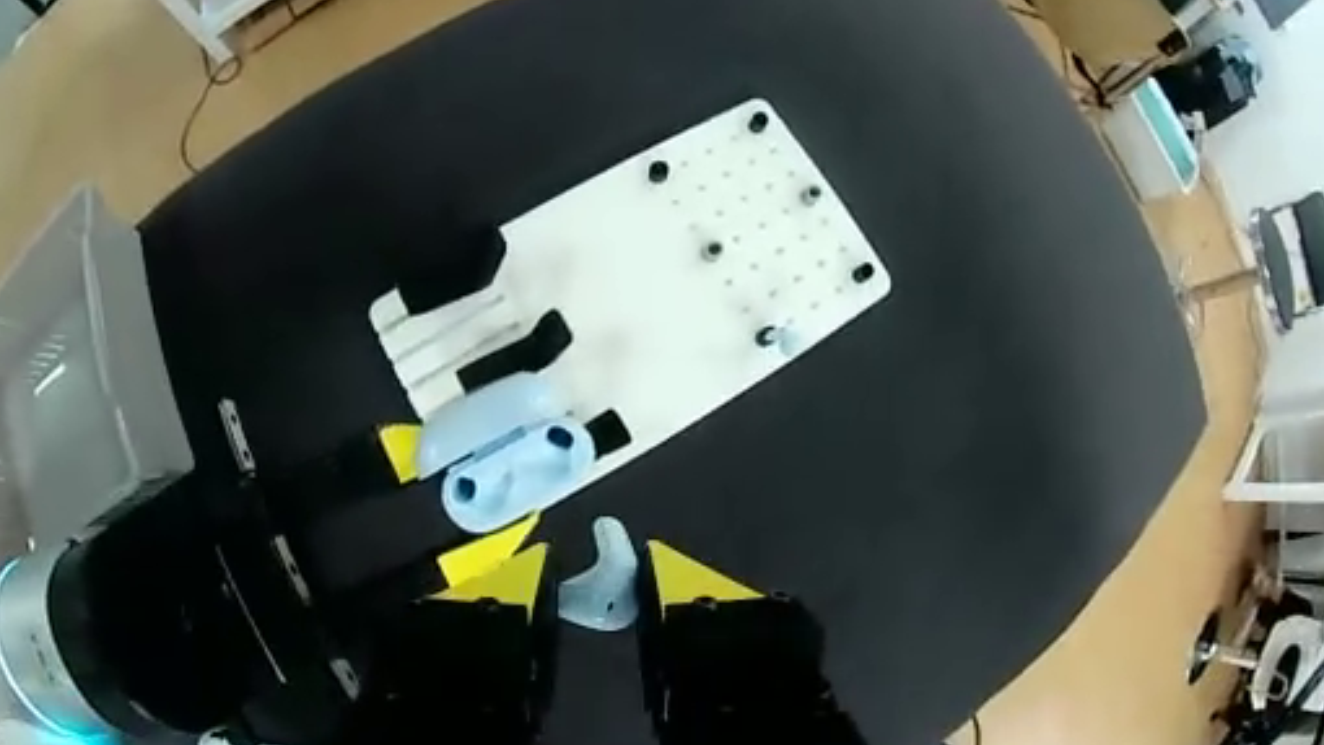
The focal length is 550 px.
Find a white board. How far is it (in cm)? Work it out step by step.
Position in the image: (663, 315)
Opposite edges: (567, 196), (695, 418)
Apparent span = √((695 - 567)² + (418 - 196)²) = 256 px
Actual span ≈ 15.5 cm
Distance from the camera = focal length × actual span / apparent span = 550 × 15.5 / 256 = 33.3 cm
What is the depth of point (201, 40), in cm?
103.7
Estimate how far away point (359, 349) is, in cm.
31.9
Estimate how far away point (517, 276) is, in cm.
32.0
